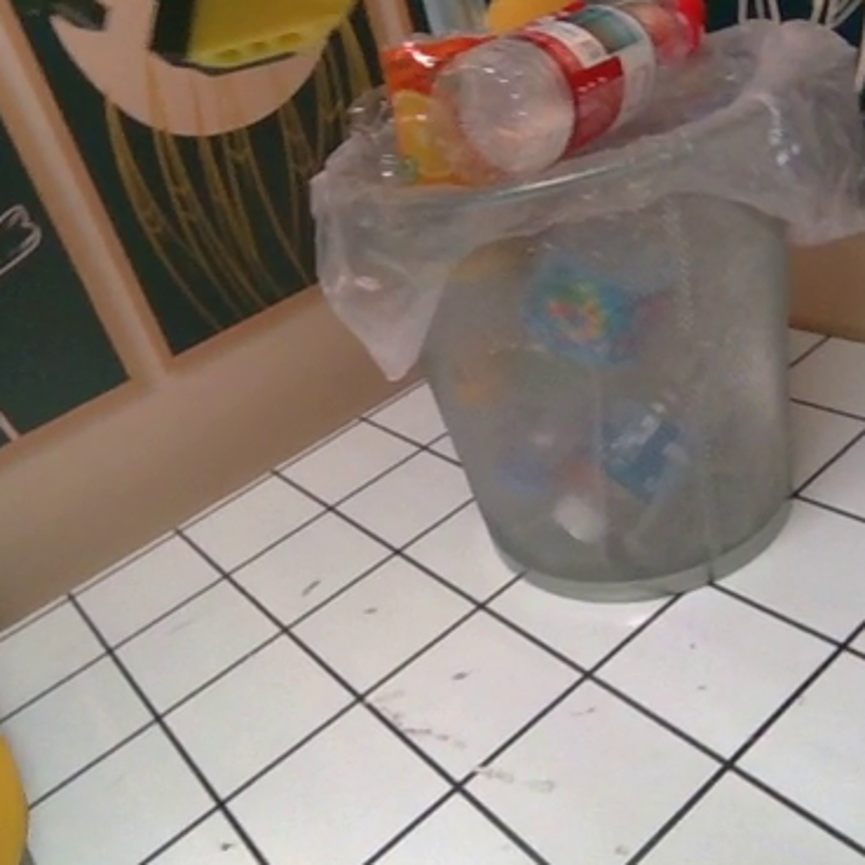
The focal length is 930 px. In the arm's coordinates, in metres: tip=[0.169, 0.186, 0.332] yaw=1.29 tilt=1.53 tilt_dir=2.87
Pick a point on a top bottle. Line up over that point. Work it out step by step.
Top bottle: pixel (559, 73)
Spot straight below the gripper: below the image
Gap right in the image ≈ 0.051 m
Gap up in the image ≈ 0.387 m
Image right, in the arm's axes = (cos(yaw), sin(yaw)) = (cos(1.29), sin(1.29)) = (0.277, 0.961)
Image up, in the arm's axes = (-sin(yaw), cos(yaw)) = (-0.961, 0.277)
Move = gap right × image right + gap up × image up = 0.051 × (0.277, 0.961) + 0.387 × (-0.961, 0.277) = (-0.358, 0.156) m
New position = tip + move = (0.169, 0.186) + (-0.358, 0.156) = (-0.189, 0.342) m
Distance to move = √((-0.358)² + 0.156²) = 0.391 m
Lined up already (within 0.02 m)? 0.391 ≥ 0.02, so no
